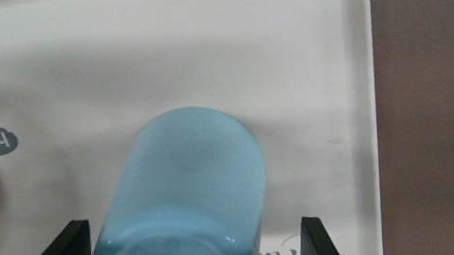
**In a 1x2 grid whose cells are indexed by decreasing x, which cell contains the beige tray at [332, 25], column 1 or column 0?**
column 0

**Is the right half of the image free of the part of the beige tray at [332, 25]?**
no

